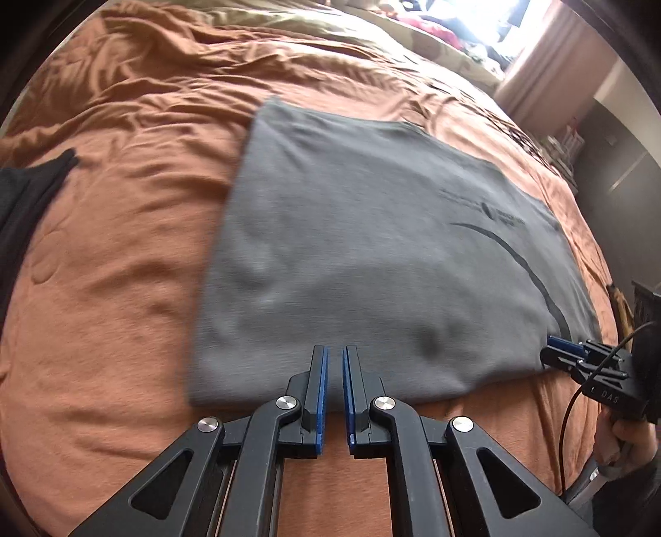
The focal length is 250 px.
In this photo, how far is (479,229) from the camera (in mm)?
242

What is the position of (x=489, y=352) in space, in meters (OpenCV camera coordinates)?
(0.124, 0.053, 0.169)

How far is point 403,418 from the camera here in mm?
68

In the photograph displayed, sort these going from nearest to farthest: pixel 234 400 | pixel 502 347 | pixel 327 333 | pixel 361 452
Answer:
1. pixel 361 452
2. pixel 234 400
3. pixel 327 333
4. pixel 502 347

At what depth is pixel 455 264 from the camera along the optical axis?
0.20 m

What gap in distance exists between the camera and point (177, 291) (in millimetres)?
138

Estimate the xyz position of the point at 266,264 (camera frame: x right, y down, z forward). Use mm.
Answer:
(-40, -12, 151)

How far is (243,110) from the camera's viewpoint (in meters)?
0.25

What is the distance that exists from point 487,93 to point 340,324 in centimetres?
176.9

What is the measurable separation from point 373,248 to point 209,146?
18.7cm

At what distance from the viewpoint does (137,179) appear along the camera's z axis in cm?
16.7

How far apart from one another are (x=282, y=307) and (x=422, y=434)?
0.10 metres

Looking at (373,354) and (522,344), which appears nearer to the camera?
(373,354)

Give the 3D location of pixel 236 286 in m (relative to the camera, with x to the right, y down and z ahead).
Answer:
(-0.054, 0.001, 0.138)

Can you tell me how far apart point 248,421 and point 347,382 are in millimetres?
39

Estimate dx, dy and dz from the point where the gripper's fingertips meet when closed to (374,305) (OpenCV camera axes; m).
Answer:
(0.027, -0.022, 0.029)

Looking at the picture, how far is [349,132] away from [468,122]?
402 millimetres

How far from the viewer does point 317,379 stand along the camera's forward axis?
0.09m

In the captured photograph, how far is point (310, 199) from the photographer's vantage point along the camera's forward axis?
0.625 feet

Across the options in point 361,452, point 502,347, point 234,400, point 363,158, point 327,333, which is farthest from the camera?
point 363,158

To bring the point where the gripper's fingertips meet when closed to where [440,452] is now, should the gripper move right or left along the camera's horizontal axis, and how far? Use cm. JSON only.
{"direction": "right", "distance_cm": 3.3}

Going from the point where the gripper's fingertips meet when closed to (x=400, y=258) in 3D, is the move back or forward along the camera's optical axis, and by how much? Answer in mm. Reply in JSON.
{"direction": "forward", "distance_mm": 57}

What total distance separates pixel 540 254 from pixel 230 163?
0.39 m

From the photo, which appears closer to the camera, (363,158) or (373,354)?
(373,354)

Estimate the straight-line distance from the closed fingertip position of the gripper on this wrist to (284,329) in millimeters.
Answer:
28

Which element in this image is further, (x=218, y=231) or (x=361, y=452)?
(x=218, y=231)

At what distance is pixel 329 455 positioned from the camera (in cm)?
11.6
